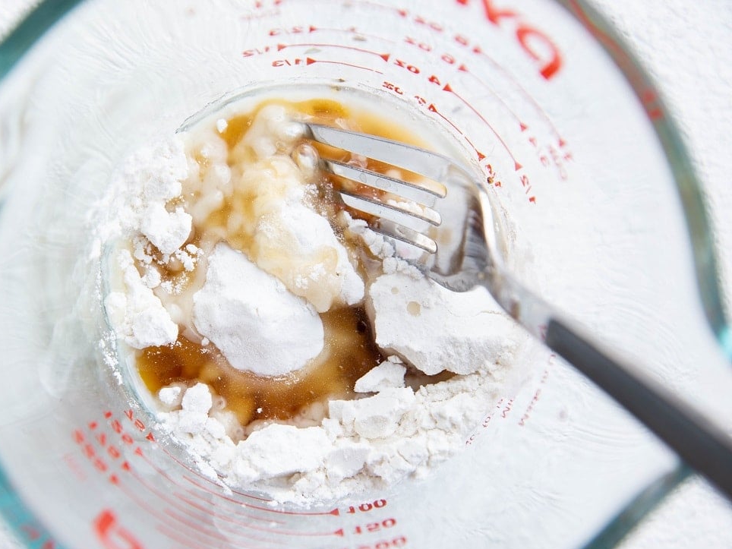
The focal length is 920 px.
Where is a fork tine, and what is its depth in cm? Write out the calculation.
Location: (385, 150)
Endpoints: (304, 123), (449, 168)
Apparent size = √((449 − 304)² + (168 − 123)²) = 152 px
Actual size ≈ 2.9 cm
Distance = focal length × actual size ÷ apparent size = 920 × 2.9 ÷ 152 = 17.6 cm
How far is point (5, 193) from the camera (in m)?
0.159
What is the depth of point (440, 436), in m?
0.180
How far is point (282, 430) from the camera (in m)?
0.181
